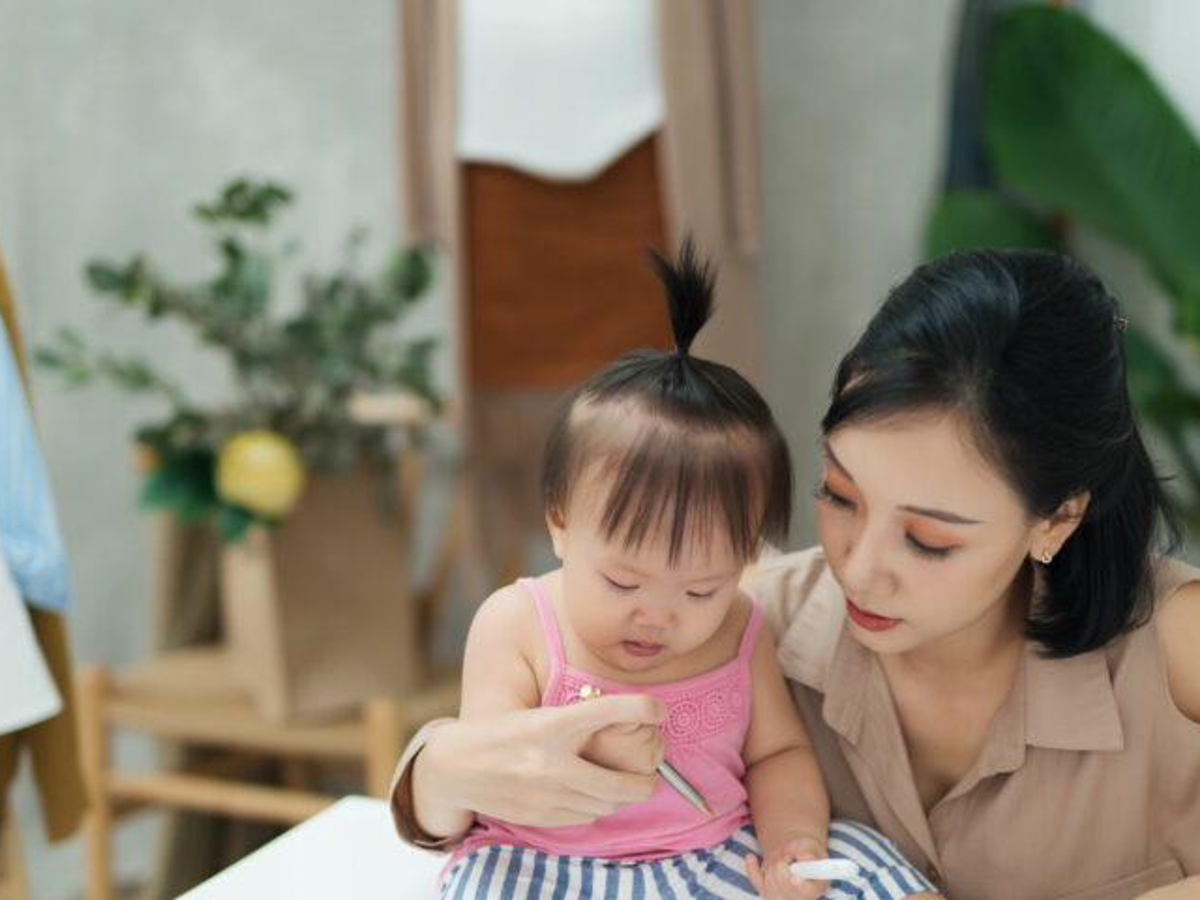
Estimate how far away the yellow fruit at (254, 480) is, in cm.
260.9
